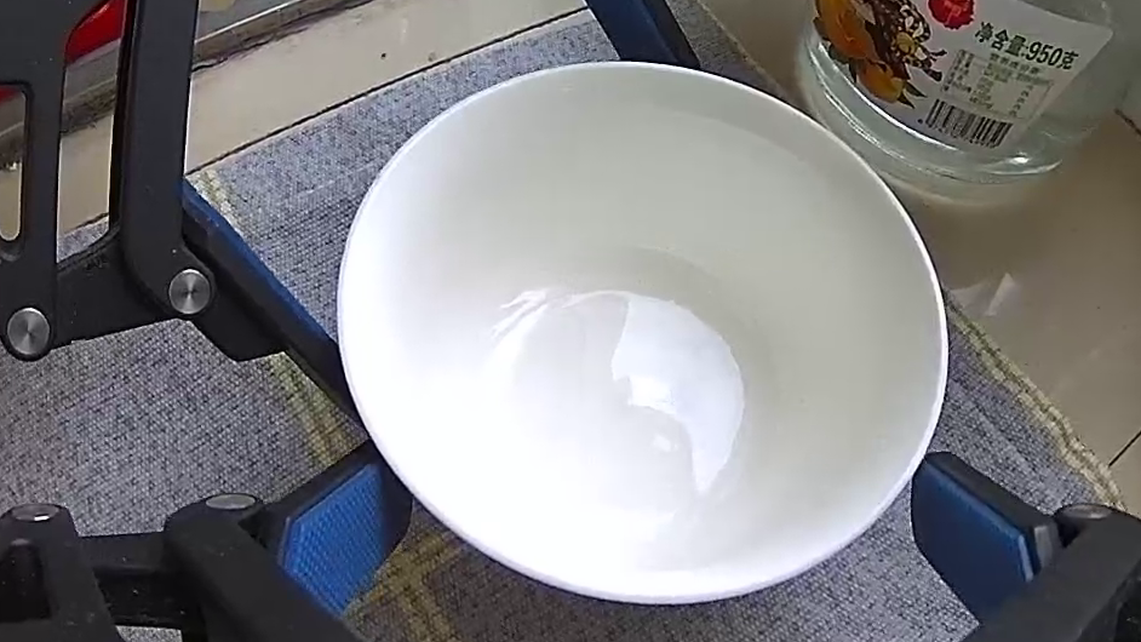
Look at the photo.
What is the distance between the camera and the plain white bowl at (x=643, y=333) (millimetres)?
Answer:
Roughly 181 mm from the viewpoint.
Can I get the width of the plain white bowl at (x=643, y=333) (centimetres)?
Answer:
I'd put it at 10.0 cm.
